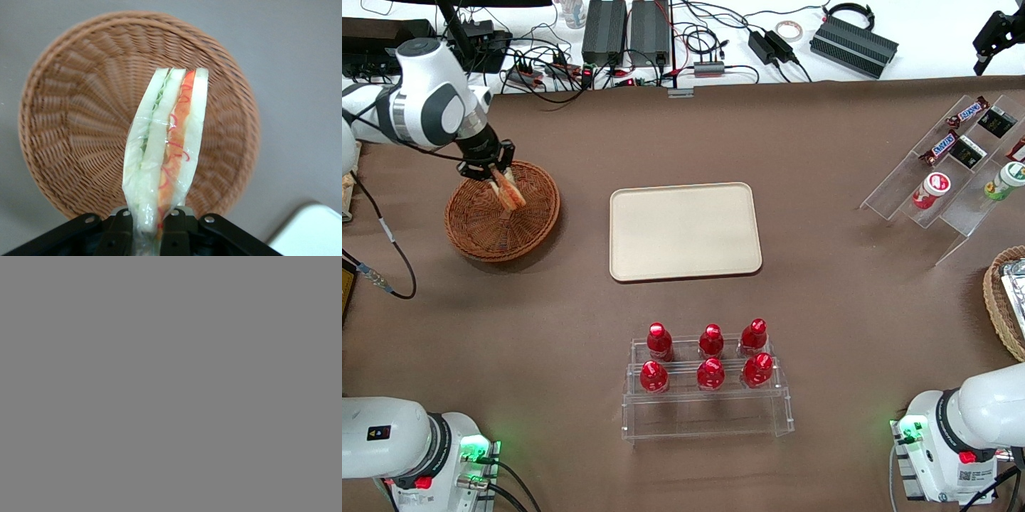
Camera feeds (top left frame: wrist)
Query: Would the wrapped sandwich at pixel <168, 138> be more than 0.06m from the camera in this shot?
[A] No
[B] Yes
Result: [B]
Query: Pick the nearer of the basket at pixel <69, 106> and pixel <154, 179>.
[A] the basket at pixel <69, 106>
[B] pixel <154, 179>
Result: [B]
Query: Compute the depth of the tray at pixel <312, 229> in camera coordinates.
[A] 0.59m
[B] 1.06m
[C] 0.33m
Result: [C]
